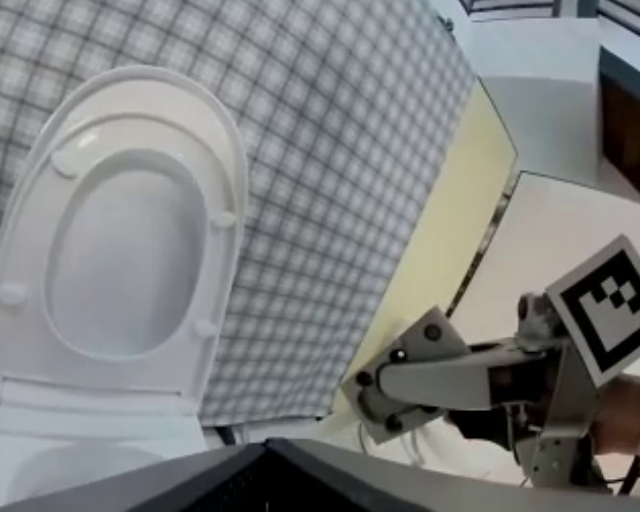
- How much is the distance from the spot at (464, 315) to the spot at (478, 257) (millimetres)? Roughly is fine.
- Around 372mm.
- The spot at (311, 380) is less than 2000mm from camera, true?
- Yes
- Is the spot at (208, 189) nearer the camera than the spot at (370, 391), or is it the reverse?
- That's the spot at (370, 391).
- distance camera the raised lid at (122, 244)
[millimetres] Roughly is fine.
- It's roughly 415mm from the lens.
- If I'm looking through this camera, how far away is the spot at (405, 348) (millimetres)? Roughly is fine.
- Maybe 225mm.
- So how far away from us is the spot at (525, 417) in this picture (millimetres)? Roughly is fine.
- Around 179mm.
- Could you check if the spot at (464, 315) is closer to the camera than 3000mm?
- Yes
